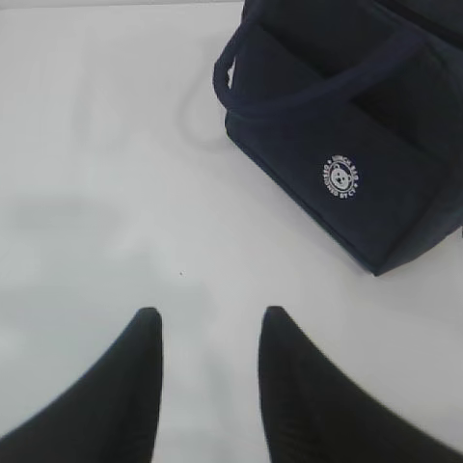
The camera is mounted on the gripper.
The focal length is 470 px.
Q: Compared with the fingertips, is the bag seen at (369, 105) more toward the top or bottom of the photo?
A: top
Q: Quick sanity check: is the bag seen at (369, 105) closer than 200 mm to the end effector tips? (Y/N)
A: N
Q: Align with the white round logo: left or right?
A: right
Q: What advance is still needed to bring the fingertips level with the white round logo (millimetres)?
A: 256
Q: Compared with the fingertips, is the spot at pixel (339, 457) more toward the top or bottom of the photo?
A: bottom
